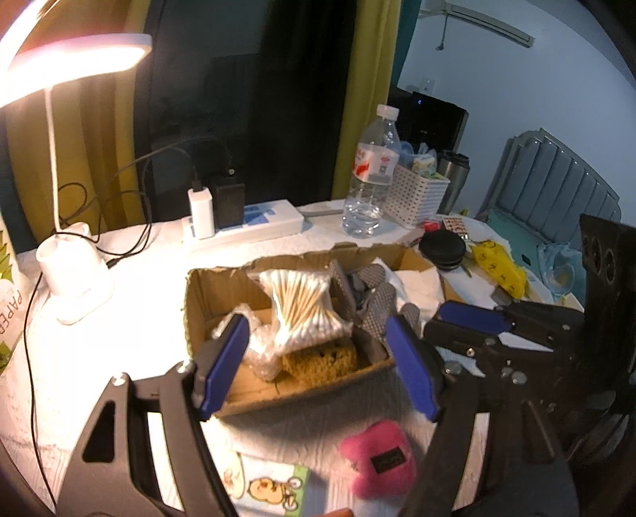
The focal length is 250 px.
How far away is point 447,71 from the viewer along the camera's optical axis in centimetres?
134.9

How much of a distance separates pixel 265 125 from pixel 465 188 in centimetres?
179.4

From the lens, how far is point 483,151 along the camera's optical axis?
60.44 inches

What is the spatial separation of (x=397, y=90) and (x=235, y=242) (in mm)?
1545

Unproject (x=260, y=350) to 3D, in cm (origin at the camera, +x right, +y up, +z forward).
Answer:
(-4.6, -7.6, 18.5)

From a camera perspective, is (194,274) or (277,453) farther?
(194,274)

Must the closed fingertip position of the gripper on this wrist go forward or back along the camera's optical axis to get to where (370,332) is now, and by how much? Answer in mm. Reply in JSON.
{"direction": "forward", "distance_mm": 90}

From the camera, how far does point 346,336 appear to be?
0.206 m

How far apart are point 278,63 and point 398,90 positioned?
991 millimetres

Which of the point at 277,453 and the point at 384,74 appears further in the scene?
the point at 384,74

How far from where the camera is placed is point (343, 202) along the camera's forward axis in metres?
0.501

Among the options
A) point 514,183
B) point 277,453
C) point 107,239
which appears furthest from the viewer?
point 514,183

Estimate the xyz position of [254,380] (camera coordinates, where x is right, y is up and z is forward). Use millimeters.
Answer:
(-56, -112, 197)

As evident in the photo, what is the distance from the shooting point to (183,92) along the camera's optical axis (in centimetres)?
48.7

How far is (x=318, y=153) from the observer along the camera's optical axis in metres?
1.005

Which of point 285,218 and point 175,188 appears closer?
point 285,218

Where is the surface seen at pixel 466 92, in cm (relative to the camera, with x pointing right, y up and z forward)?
(122.1, 133.7, 136.5)

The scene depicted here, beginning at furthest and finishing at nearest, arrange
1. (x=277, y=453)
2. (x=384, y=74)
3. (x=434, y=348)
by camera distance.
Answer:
(x=384, y=74) → (x=277, y=453) → (x=434, y=348)

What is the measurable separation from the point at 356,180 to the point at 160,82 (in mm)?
577

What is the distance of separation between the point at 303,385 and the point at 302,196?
0.992m

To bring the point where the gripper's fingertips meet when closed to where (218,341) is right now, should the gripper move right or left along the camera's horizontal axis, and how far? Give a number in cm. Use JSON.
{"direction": "left", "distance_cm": 4.1}

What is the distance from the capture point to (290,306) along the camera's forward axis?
20.0 cm

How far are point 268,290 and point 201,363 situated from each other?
0.133 m

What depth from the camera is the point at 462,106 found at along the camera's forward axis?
1.445m

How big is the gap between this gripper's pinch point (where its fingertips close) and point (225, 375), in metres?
0.060

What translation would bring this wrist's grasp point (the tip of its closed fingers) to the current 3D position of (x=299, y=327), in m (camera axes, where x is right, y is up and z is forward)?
(-0.013, -0.021, 0.056)

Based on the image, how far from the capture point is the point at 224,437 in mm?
151
